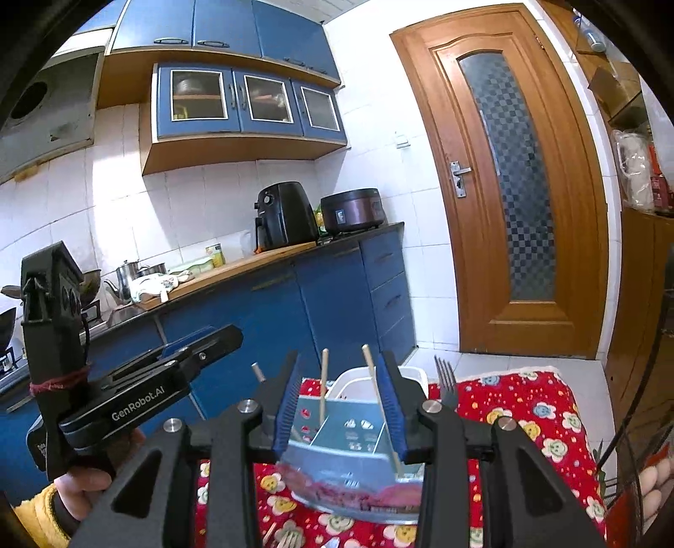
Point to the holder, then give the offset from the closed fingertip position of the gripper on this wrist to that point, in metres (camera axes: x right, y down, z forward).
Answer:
(353, 463), offset (0.011, 0.096, 0.040)

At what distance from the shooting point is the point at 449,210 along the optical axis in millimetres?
1155

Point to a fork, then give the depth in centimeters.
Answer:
(447, 383), 17.8 centimeters

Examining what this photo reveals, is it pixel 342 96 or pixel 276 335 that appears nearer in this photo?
pixel 276 335

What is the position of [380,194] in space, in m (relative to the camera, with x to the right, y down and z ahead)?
(0.244, -0.563, 1.388)

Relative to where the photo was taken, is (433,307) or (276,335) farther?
(433,307)

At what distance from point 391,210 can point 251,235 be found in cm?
77.7

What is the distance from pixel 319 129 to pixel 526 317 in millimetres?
1466

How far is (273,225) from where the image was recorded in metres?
1.030

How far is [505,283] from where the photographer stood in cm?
109.4

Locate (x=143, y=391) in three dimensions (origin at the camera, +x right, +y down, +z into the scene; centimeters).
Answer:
(-9.4, 4.8, 9.2)

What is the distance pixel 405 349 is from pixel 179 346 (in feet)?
4.671

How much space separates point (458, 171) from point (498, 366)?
101.8cm

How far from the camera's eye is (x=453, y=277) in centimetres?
129.2

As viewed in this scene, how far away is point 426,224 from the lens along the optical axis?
1.292 meters

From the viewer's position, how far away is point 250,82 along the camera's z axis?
84.4 centimetres

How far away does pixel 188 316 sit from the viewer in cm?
57.0

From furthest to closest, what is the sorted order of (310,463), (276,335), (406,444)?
(276,335) → (310,463) → (406,444)

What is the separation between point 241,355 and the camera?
2.269ft
